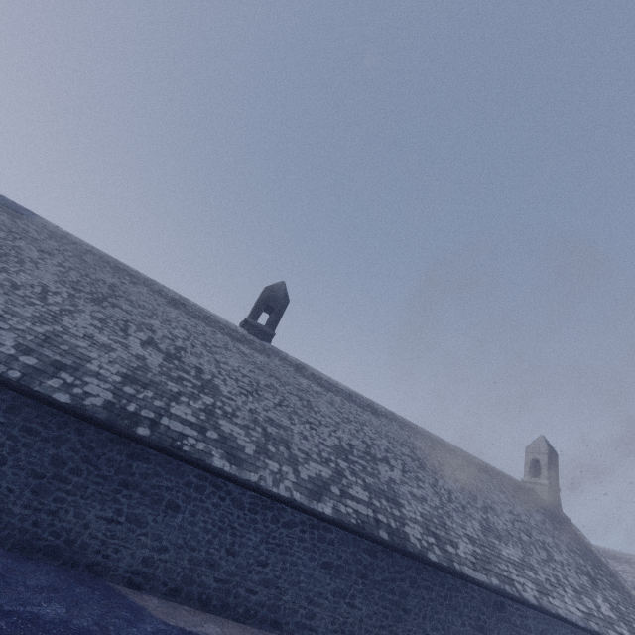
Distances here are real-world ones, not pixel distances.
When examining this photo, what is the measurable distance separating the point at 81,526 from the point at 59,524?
45cm

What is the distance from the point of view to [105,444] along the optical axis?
25.8ft

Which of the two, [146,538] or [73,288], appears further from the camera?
[73,288]

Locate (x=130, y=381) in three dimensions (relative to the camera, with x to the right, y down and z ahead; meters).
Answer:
(-5.52, 1.89, 9.38)

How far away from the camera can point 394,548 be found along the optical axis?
32.6 feet

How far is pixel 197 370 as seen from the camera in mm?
11805

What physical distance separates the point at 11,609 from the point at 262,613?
5.48 m

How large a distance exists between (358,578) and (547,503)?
1894cm

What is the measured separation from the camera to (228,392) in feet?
38.7

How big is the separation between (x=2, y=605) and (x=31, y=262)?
10.5 m

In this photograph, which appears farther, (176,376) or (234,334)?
(234,334)

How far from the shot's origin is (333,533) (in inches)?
374

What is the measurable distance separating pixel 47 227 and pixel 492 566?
2319 cm

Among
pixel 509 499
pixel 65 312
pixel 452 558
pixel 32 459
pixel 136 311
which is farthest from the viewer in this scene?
pixel 509 499

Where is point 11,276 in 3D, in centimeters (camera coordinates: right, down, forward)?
(-981, -132, 1018)

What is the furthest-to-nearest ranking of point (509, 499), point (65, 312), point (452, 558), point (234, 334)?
point (509, 499) > point (234, 334) > point (452, 558) > point (65, 312)

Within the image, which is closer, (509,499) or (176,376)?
(176,376)

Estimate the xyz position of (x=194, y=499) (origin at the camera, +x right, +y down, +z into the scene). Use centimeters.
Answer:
(-320, 475, 828)

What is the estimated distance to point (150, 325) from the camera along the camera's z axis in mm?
12469

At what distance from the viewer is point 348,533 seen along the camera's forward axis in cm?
970

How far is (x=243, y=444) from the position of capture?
987 cm

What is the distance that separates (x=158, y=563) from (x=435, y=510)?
10283mm

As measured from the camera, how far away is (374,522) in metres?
10.3
